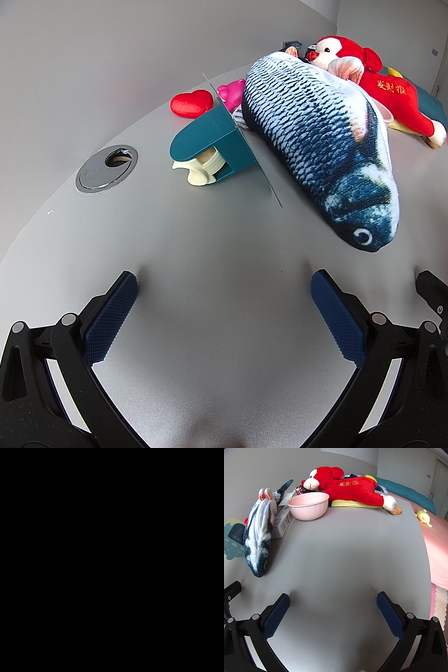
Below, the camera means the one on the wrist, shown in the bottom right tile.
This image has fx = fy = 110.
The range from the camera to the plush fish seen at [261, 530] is 11.3 centimeters.
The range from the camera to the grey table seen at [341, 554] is 15.3 centimeters.
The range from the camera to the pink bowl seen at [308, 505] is 16.6 centimeters.
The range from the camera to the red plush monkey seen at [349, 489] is 22.6 centimeters.
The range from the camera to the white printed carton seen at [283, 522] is 17.6 centimeters.
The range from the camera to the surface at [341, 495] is 24.0 centimeters.
